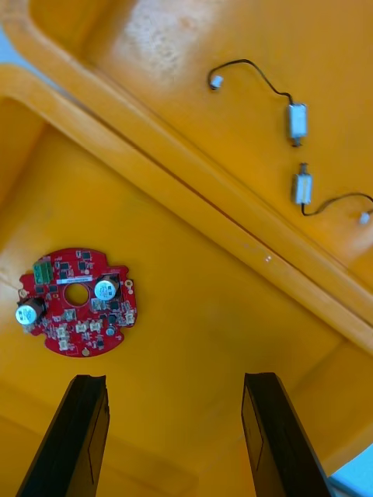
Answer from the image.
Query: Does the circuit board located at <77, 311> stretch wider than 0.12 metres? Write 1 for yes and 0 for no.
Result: 0
